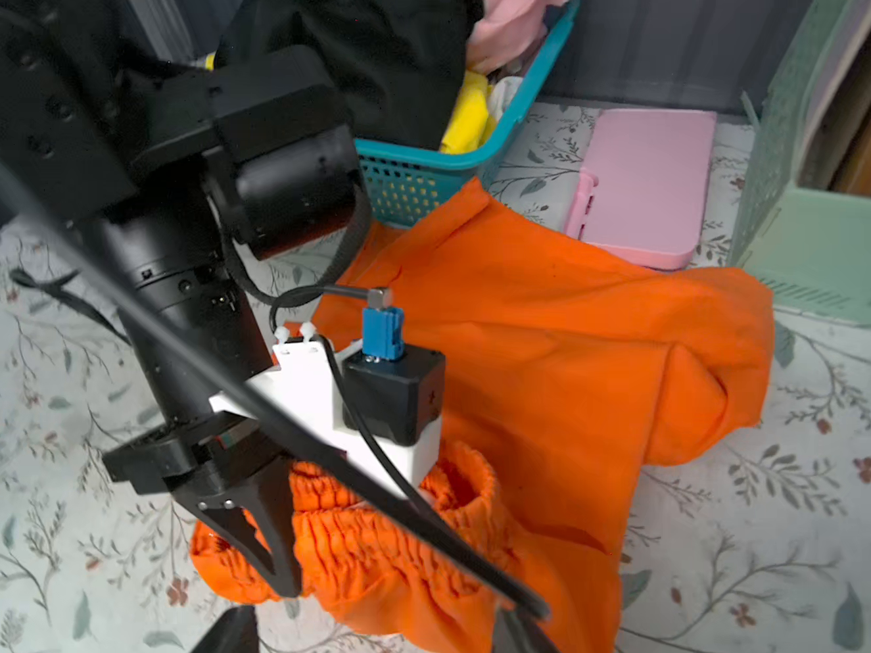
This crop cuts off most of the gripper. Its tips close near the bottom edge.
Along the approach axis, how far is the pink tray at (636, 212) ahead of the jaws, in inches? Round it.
The axial distance from the jaws to the pink tray at (636, 212) is 14 inches.
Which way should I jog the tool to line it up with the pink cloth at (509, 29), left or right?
Measured against the claw, the pink cloth at (509, 29) lies right.
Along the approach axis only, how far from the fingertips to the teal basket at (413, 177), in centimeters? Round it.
The fingertips would draw level with the teal basket at (413, 177) after a forward move of 34 centimeters.
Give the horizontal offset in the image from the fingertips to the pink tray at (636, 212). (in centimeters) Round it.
The TCP must translate sideways to align with the pink tray at (636, 212), by 22 centimeters to the right.
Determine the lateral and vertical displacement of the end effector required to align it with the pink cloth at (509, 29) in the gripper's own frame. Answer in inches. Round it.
To line the gripper up with the pink cloth at (509, 29) in its own frame, it should move 4 inches to the right and 6 inches up.
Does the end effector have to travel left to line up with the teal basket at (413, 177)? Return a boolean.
false
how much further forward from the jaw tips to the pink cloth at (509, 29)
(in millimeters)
In the gripper's forward direction, the gap from the tips to the pink cloth at (509, 29) measures 373 millimeters.
